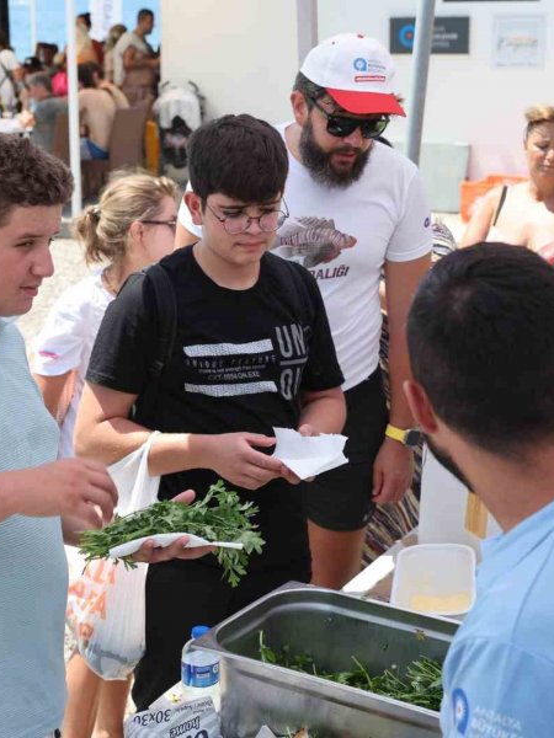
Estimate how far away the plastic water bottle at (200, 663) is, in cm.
235.4
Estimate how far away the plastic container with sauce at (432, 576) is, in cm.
298.2
